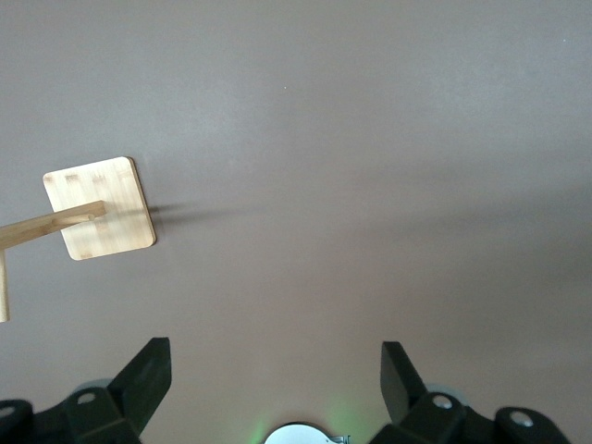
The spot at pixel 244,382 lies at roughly 27.6 in from the camera.
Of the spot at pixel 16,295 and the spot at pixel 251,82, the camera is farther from the spot at pixel 16,295.
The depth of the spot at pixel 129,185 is 24.0 in.
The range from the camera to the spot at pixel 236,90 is 22.8 in.
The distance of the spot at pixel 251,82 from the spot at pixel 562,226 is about 22.8 in.
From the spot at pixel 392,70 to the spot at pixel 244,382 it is 24.6 in.
